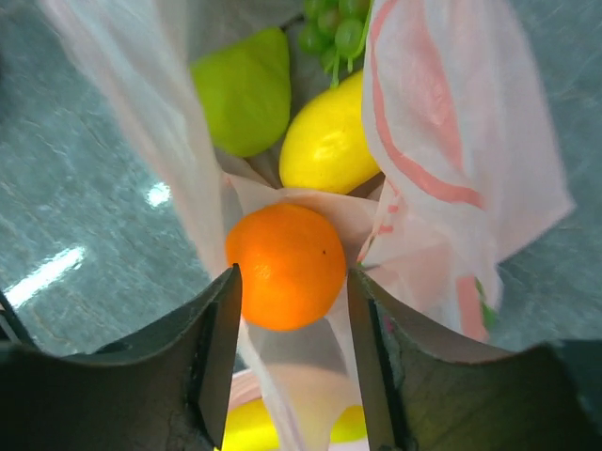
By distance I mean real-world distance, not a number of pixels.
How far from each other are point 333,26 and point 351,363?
0.233 meters

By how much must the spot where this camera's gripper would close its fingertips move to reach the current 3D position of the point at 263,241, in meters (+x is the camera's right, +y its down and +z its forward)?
(-0.018, -0.013, 0.055)

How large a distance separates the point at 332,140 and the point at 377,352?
153 millimetres

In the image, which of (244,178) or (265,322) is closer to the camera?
(265,322)

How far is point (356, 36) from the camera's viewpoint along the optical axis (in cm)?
21.6

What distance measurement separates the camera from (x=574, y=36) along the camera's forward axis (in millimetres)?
244

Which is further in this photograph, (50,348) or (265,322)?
(50,348)

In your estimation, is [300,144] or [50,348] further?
[50,348]

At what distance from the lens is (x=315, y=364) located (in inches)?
10.76

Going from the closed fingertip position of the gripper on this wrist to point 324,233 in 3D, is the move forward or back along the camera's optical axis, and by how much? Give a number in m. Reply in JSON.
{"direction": "forward", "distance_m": 0.067}

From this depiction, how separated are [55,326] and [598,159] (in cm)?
45.3

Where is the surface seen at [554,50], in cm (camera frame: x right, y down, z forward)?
(17.3, -11.9, 24.6)

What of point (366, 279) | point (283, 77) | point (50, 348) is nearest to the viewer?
point (366, 279)

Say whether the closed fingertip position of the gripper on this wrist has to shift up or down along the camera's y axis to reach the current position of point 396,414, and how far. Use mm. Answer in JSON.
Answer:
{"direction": "down", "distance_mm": 19}

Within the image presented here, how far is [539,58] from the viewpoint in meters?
0.248

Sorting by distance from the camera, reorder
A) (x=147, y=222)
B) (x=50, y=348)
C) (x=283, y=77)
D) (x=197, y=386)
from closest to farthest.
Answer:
(x=197, y=386), (x=283, y=77), (x=147, y=222), (x=50, y=348)

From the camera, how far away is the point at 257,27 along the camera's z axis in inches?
10.68

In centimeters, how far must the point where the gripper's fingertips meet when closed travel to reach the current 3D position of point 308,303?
6.1

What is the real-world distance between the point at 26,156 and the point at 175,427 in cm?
33.4

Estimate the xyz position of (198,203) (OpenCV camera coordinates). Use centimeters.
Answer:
(-4.8, -1.1, 17.6)

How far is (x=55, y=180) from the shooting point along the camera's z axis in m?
0.309

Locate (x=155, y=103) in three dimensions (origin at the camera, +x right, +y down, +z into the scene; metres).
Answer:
(-0.060, -0.052, 0.154)

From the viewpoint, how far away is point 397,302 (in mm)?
105

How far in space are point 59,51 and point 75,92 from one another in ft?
0.114

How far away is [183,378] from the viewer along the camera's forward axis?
7.3 centimetres

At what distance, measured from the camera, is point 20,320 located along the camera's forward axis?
0.334 meters

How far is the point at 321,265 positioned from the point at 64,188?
9.49 inches
